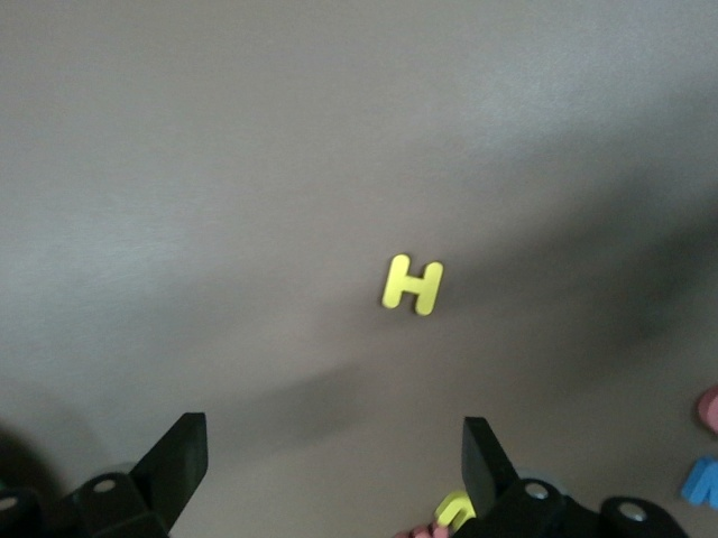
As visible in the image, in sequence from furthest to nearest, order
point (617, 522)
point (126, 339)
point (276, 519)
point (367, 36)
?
point (276, 519) > point (126, 339) > point (367, 36) > point (617, 522)

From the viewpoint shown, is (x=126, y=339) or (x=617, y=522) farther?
(x=126, y=339)

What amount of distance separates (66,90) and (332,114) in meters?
0.147

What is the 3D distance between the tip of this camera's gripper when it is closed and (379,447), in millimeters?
129

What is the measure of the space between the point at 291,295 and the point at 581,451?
217 mm

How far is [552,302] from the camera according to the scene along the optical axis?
0.268 m

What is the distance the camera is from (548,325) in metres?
0.271

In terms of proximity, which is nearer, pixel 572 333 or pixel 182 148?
pixel 182 148

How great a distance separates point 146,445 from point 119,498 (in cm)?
20.2

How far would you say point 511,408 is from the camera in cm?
27.9

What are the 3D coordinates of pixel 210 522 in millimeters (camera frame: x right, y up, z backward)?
(-101, -165, -286)

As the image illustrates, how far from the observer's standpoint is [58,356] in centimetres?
26.4

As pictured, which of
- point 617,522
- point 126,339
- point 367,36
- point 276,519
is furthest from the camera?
point 276,519

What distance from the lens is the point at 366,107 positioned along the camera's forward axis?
9.65 inches

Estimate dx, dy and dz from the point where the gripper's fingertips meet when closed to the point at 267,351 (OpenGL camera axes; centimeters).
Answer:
(-4.8, 1.5, -10.3)

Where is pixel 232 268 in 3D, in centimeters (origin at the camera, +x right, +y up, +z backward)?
(-7.7, 0.3, -25.8)

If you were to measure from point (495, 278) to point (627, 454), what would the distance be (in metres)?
0.154

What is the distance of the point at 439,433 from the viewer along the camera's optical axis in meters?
0.280

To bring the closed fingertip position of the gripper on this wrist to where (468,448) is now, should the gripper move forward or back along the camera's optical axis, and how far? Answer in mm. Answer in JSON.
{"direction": "back", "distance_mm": 23}

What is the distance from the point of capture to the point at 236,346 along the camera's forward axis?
0.266 m

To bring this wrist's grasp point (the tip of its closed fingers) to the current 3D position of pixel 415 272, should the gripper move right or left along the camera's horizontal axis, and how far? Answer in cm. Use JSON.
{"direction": "right", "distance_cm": 4.2}

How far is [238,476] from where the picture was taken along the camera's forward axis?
28.1 centimetres

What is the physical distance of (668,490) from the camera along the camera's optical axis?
0.964 feet

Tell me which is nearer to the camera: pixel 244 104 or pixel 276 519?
pixel 244 104

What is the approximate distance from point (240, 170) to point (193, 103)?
44 millimetres

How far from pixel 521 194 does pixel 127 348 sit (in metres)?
0.255

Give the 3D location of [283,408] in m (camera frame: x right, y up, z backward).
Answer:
(-0.050, -0.085, -0.274)
